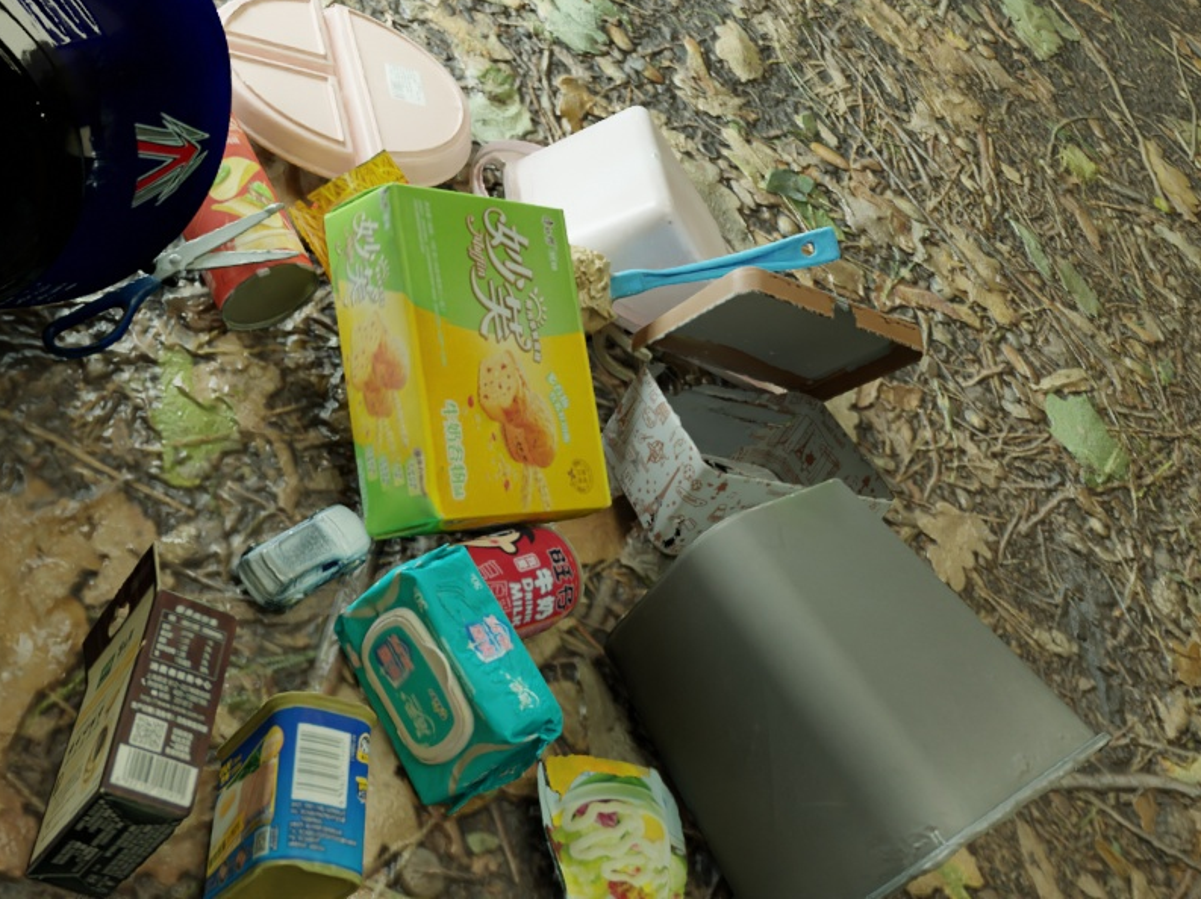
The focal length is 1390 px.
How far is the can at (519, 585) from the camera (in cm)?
84.4
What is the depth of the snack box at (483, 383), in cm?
87.9
